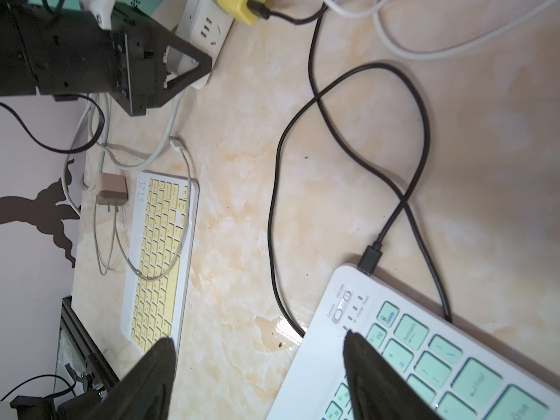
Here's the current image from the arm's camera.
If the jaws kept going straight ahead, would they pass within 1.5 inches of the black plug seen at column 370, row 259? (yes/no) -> no
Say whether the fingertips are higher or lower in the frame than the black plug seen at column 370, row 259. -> lower
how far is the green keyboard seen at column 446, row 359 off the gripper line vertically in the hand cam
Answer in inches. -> 1.9 down
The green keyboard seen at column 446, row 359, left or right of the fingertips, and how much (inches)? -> 4.3 to the right
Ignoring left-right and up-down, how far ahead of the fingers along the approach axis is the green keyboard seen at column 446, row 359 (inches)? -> 1.2
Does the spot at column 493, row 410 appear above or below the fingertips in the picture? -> below
